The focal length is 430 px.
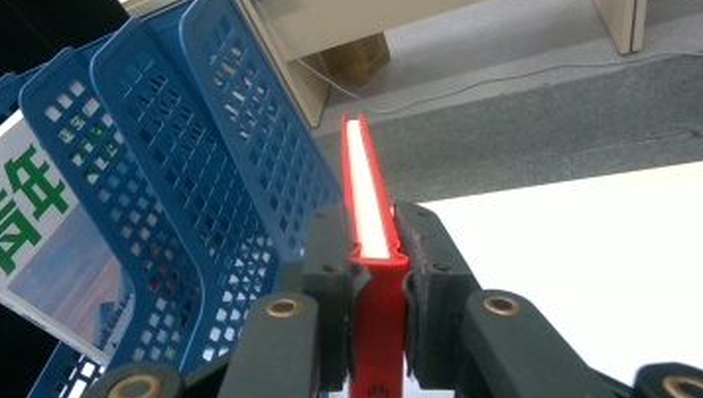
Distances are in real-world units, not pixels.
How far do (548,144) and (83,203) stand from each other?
4.289ft

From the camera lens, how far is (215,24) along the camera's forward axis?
0.968ft

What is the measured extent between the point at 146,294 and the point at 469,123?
4.403 feet

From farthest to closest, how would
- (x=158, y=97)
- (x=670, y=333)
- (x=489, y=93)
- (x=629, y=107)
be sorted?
(x=489, y=93) → (x=629, y=107) → (x=158, y=97) → (x=670, y=333)

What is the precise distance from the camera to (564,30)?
1718 mm

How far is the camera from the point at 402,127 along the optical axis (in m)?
1.657

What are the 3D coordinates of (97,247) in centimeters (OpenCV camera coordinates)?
(-22.2, 4.2, 36.0)

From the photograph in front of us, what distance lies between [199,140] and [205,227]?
8.0 cm

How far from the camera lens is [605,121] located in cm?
133.2

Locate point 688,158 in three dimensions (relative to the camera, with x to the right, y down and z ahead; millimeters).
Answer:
(872, -104, 1152)

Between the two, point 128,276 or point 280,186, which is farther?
point 128,276

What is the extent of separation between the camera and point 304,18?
154.2 cm

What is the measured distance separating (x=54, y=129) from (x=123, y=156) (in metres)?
0.068

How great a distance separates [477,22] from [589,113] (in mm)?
826

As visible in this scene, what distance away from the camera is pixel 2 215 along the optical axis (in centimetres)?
29.5

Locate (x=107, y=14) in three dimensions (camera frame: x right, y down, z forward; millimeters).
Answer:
(-700, -528, 1197)

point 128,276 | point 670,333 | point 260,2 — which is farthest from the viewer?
point 260,2

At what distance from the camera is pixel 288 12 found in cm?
152.9

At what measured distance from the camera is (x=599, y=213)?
379 mm

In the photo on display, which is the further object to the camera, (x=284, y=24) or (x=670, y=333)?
(x=284, y=24)

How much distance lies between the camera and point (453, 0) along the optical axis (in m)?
1.457

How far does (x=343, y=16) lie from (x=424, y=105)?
45.5cm
